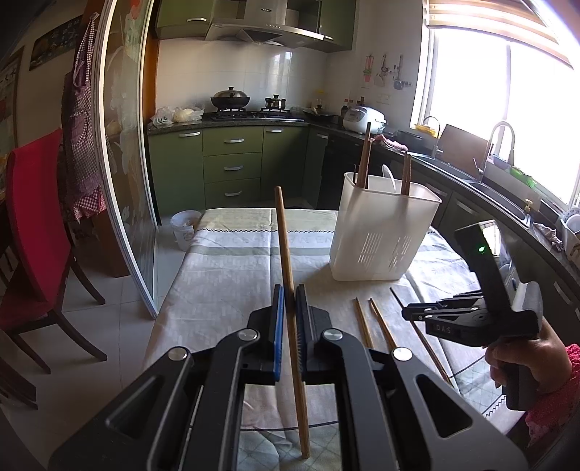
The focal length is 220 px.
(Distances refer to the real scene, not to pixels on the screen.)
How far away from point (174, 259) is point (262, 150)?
3.389ft

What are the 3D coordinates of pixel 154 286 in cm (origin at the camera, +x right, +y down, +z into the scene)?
(-75.5, 27.5, 107.4)

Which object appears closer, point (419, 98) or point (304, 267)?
point (304, 267)

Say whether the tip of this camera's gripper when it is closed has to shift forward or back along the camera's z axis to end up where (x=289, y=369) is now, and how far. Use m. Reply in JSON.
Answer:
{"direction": "forward", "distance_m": 0.085}

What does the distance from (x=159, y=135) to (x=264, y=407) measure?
5.256 ft

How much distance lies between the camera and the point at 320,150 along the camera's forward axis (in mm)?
1604

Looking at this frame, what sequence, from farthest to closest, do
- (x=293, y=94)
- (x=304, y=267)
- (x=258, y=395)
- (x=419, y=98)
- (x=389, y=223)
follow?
(x=293, y=94)
(x=419, y=98)
(x=304, y=267)
(x=389, y=223)
(x=258, y=395)

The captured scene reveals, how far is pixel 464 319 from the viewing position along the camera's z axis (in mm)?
142

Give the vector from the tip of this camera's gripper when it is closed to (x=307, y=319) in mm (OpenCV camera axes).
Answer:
(8, -1, -42)

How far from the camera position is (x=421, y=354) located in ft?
0.753

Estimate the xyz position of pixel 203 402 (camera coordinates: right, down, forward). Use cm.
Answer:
(-2.3, 4.5, 4.5)

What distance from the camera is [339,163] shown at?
4.762 ft

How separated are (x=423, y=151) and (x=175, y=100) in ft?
6.767

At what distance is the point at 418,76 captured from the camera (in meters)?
1.143

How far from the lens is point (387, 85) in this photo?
1.418 meters

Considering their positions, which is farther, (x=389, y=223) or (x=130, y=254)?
(x=130, y=254)

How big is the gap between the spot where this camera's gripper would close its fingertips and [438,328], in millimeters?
150

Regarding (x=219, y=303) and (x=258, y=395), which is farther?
(x=219, y=303)

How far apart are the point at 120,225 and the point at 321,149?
1.431 m

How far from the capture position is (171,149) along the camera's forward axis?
1325 millimetres

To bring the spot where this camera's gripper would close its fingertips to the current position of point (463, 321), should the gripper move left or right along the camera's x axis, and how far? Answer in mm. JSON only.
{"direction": "right", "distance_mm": 153}

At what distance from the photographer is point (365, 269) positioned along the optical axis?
326 mm

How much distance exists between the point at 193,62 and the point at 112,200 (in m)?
1.646

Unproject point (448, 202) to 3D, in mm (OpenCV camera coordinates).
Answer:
(712, -155, 799)

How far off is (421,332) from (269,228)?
1.090 ft

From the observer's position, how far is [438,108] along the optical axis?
1.198 meters

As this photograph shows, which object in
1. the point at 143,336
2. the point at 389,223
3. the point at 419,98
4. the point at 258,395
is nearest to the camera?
the point at 258,395
